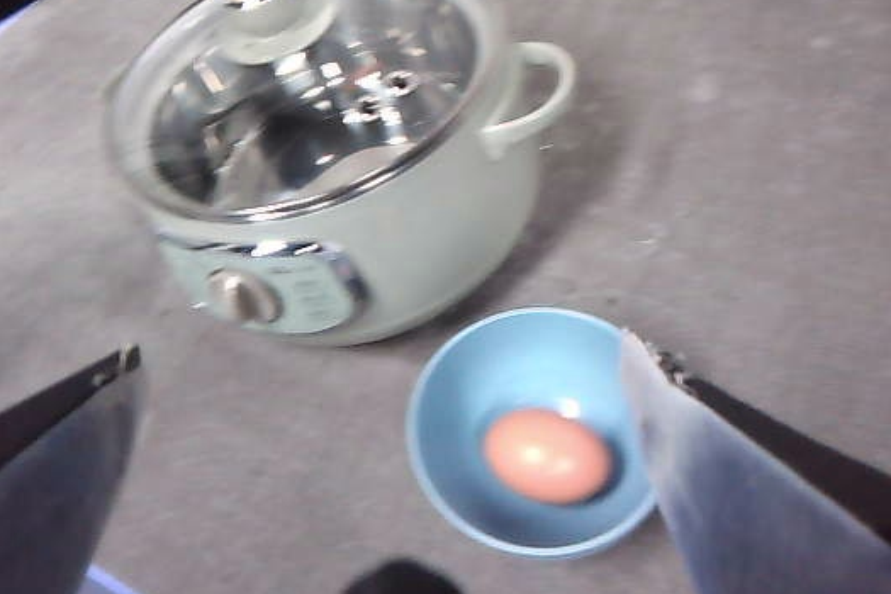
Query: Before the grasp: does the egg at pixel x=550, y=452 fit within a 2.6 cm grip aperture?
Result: no
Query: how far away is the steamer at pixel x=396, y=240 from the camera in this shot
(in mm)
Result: 387 mm
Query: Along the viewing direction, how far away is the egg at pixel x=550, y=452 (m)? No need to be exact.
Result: 0.35 m
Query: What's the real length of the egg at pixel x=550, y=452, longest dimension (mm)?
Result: 58 mm
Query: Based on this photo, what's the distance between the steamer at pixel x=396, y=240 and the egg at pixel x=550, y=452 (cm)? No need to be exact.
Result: 12 cm
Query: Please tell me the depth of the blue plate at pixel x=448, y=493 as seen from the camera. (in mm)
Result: 351 mm
